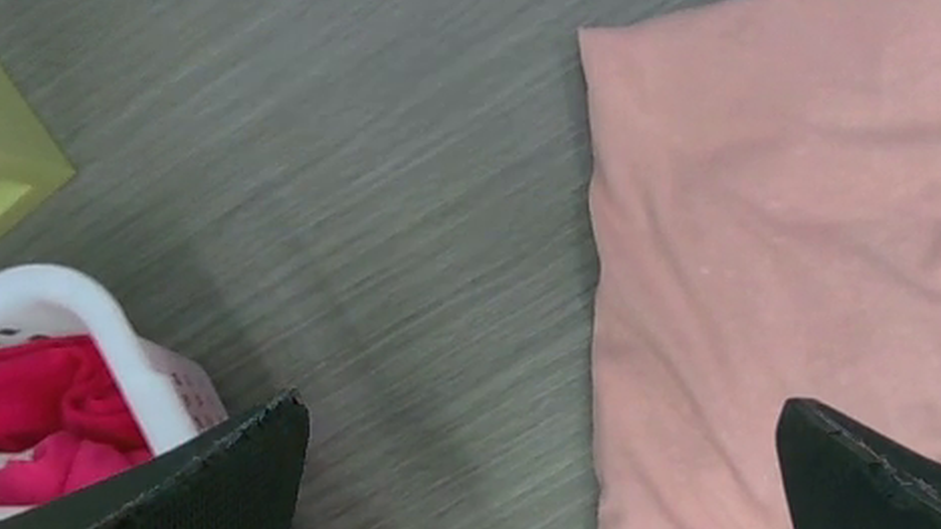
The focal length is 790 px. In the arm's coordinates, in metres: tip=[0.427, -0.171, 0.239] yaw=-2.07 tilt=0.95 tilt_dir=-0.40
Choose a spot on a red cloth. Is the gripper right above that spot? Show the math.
Red cloth: at (45, 397)
Where the gripper would land: (619, 383)
Gap right in the picture ≈ -0.224 m
Gap up in the picture ≈ -0.003 m
Picture right, in the arm's axes = (cos(yaw), sin(yaw)) = (cos(-2.07), sin(-2.07)) = (-0.479, -0.878)
Picture up, in the arm's axes = (-sin(yaw), cos(yaw)) = (0.878, -0.479)
Move = gap right · picture right + gap up · picture up = -0.224 · (-0.479, -0.878) + (-0.003) · (0.878, -0.479) = (0.105, 0.198) m
Goal = tip + move = (0.427, -0.171) + (0.105, 0.198) = (0.532, 0.027) m
Length of the move = √(0.105² + 0.198²) = 0.224 m
Lined up (within 0.02 m)? 0.224 ≥ 0.02, so no
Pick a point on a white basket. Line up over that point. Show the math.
White basket: at (31, 302)
Where the gripper would land: (619, 383)
Gap right in the picture ≈ -0.210 m
Gap up in the picture ≈ 0.032 m
Picture right, in the arm's axes = (cos(yaw), sin(yaw)) = (cos(-2.07), sin(-2.07)) = (-0.479, -0.878)
Picture up, in the arm's axes = (-sin(yaw), cos(yaw)) = (0.878, -0.479)
Move = gap right · picture right + gap up · picture up = -0.210 · (-0.479, -0.878) + 0.032 · (0.878, -0.479) = (0.129, 0.169) m
Goal = tip + move = (0.427, -0.171) + (0.129, 0.169) = (0.556, -0.002) m
Length of the move = √(0.129² + 0.169²) = 0.213 m
Already lined up (within 0.02 m)? 0.213 ≥ 0.02, so no
